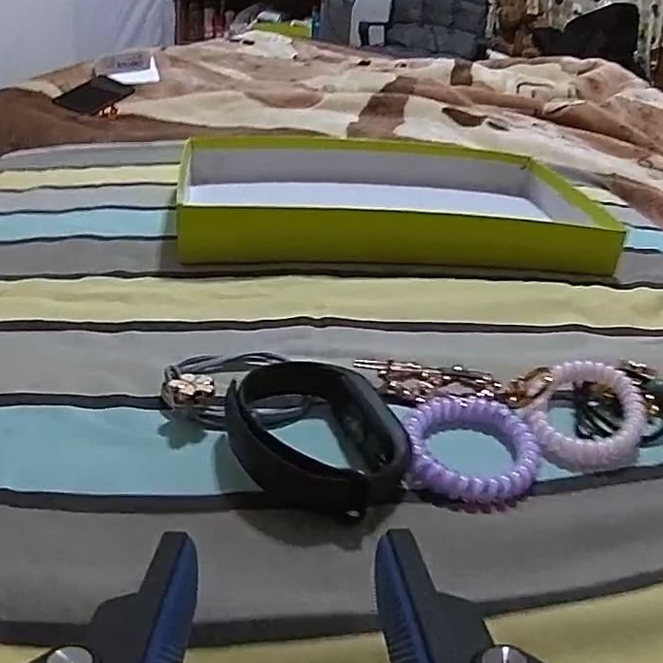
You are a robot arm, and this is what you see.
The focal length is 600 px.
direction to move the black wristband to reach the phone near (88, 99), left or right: left
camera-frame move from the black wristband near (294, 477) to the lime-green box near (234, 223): 0.028 metres left, 0.114 metres up and 0.127 metres forward
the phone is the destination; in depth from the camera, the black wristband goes farther
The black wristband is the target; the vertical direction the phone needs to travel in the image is down.
